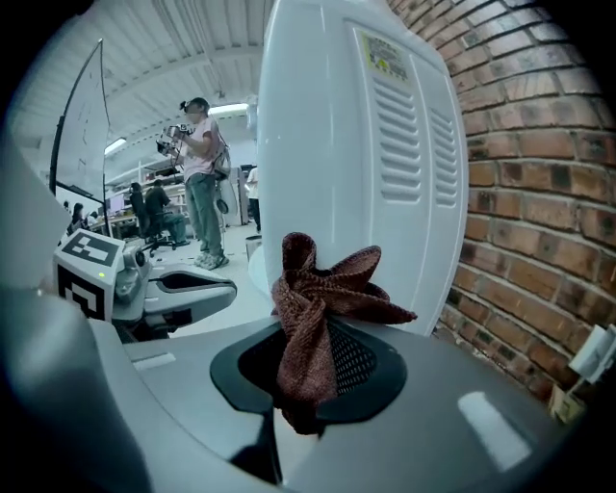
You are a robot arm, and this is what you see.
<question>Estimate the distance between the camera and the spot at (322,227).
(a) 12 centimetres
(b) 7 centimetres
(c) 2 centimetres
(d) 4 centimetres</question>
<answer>(a) 12 centimetres</answer>
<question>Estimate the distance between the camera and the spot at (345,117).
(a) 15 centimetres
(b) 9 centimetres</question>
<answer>(b) 9 centimetres</answer>
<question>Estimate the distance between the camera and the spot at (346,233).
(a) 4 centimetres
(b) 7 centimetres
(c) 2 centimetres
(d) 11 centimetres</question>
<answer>(d) 11 centimetres</answer>
